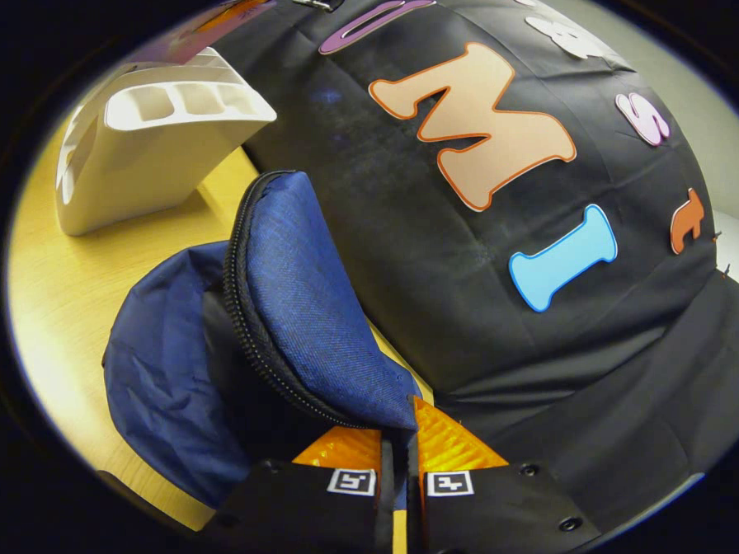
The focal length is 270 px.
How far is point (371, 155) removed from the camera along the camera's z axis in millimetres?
504

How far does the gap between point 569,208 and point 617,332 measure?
0.471 meters

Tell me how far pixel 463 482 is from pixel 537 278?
0.570 m

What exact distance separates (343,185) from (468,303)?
1.326 ft

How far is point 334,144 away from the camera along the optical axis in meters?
0.515

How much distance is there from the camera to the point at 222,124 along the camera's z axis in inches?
7.86

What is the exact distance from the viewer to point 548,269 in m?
0.492

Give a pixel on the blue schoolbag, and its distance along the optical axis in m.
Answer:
[287,296], 0.102 m

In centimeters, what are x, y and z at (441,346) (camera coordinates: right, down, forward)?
(17.5, 19.5, 61.6)

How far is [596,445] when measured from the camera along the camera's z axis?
396mm

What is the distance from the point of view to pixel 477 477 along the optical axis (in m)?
0.055

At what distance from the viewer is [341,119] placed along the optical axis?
48.7 centimetres

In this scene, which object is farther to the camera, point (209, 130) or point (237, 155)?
point (237, 155)

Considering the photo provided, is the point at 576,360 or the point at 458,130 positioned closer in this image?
the point at 458,130

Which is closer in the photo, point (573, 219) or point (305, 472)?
point (305, 472)

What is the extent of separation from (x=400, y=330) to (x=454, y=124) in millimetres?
538

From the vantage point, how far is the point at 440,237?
52.8 centimetres

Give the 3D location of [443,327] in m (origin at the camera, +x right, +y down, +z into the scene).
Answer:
(0.171, 0.135, 0.595)
